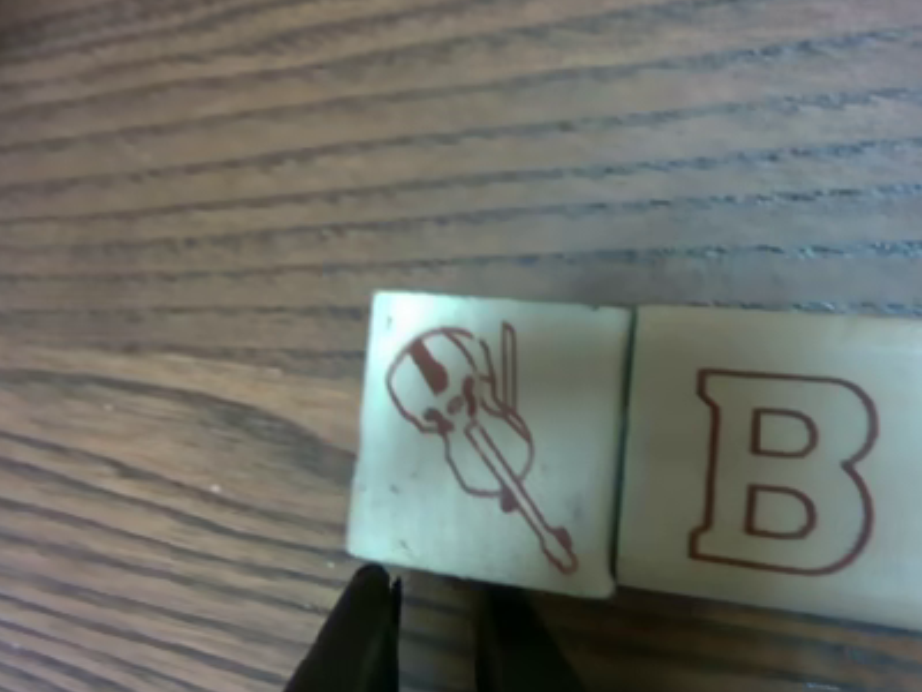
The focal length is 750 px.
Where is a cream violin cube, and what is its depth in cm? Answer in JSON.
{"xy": [494, 379], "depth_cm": 8.1}
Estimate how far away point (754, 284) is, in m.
0.104
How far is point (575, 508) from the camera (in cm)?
7.8
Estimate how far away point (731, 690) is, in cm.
10.0
